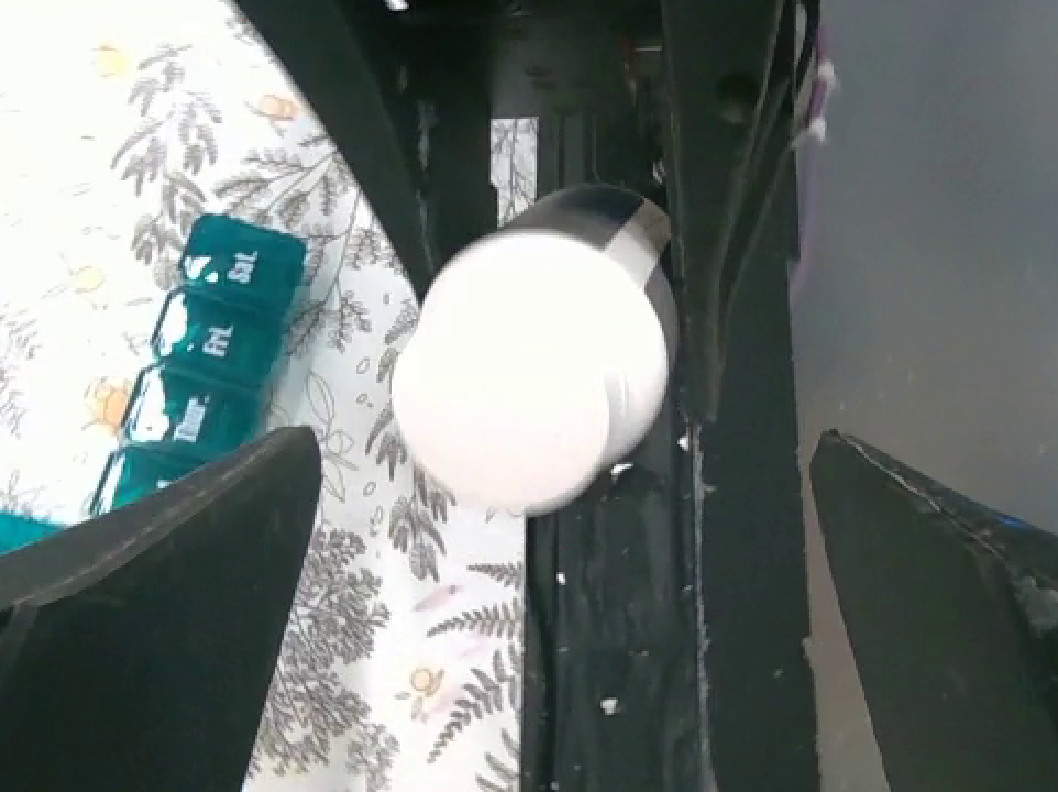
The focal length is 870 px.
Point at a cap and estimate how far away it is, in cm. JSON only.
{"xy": [533, 372], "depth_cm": 14.1}
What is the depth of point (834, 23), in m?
0.494
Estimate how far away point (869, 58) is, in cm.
49.6
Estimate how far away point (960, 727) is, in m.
0.095
